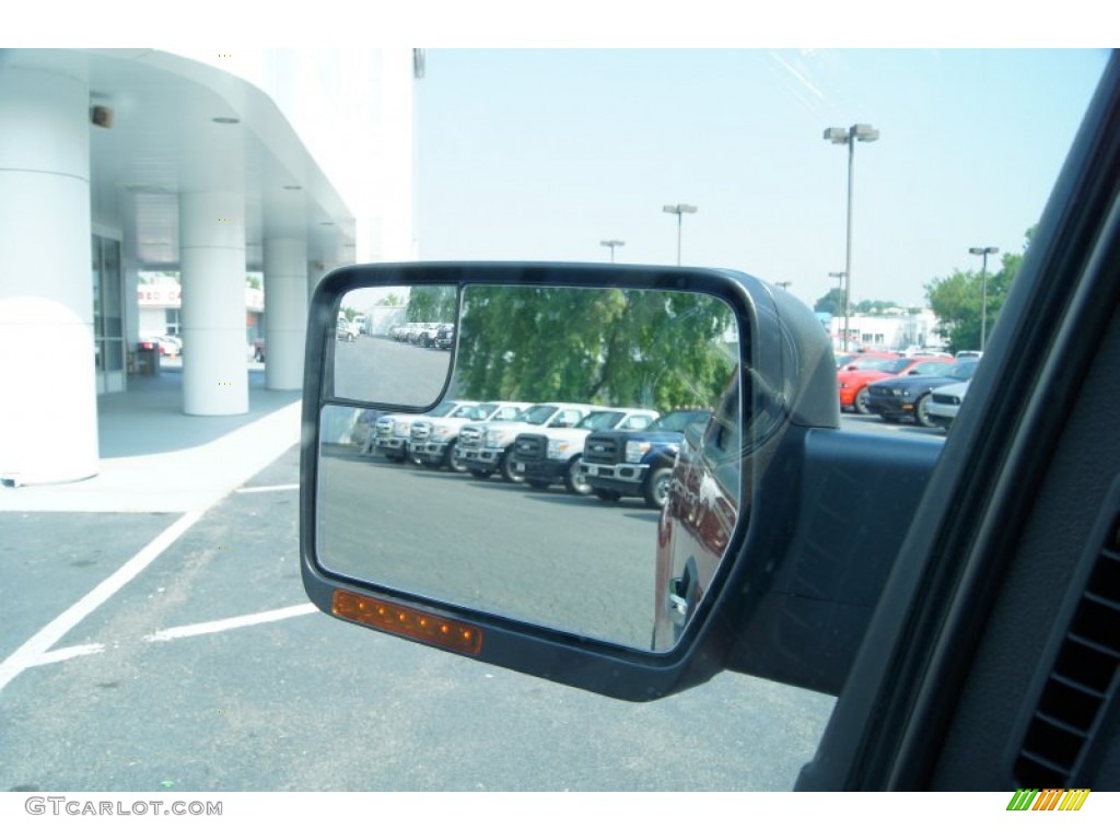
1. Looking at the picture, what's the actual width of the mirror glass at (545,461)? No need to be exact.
20 centimeters.
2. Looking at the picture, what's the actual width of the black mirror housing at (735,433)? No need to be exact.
28 centimeters.
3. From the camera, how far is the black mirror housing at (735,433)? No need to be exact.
75 centimeters.
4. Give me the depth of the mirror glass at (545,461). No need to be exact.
82 centimeters.
